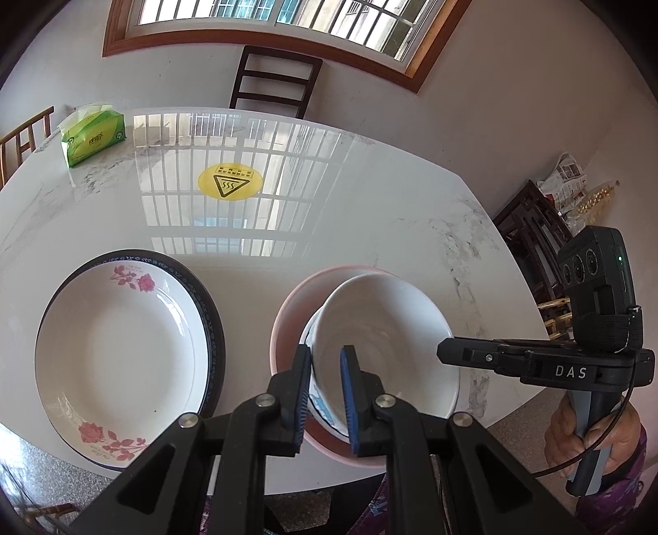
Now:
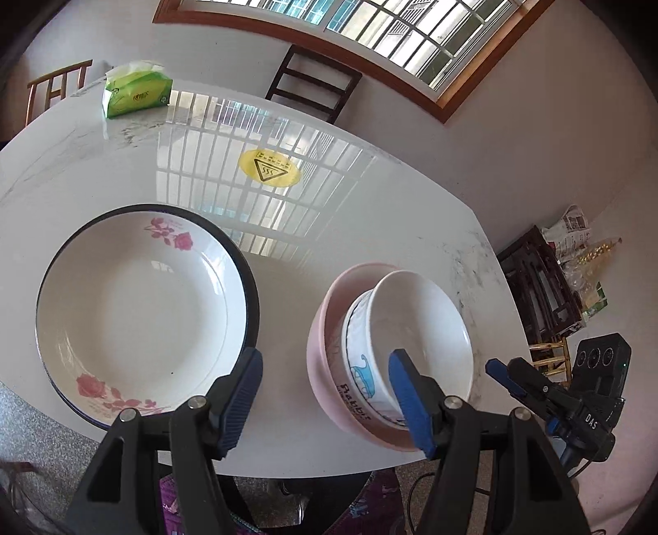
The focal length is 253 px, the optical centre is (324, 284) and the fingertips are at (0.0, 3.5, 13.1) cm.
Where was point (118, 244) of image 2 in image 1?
[92, 297]
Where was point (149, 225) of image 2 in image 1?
[114, 274]
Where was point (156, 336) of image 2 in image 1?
[137, 378]
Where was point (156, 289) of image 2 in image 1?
[131, 334]
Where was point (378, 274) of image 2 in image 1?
[338, 281]
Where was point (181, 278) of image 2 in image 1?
[150, 319]
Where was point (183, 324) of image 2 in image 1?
[158, 362]
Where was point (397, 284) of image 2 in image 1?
[359, 289]
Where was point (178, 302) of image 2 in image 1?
[151, 342]
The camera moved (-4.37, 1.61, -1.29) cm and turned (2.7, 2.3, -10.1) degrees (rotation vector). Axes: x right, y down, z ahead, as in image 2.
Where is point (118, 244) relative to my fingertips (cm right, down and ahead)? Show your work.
In image 1: (92, 297)
Lens distortion: too large to triangulate
Estimated depth ≈ 16.3 cm
Right of the camera ≈ -17.8 cm
Down from the camera ≈ -3.5 cm
Offset = (right, down, depth) - fingertips = (-17.8, -3.5, 16.3) - (0.0, 3.5, 13.1) = (-17.8, -7.0, 3.2) cm
Between the fingers? no
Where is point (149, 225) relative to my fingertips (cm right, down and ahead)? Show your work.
In image 1: (114, 274)
Lens distortion: too large to triangulate
Estimated depth ≈ 18.1 cm
Right of the camera ≈ -15.5 cm
Down from the camera ≈ -5.2 cm
Offset = (right, down, depth) - fingertips = (-15.5, -5.2, 18.1) - (0.0, 3.5, 13.1) = (-15.5, -8.7, 5.0) cm
Between the fingers? no
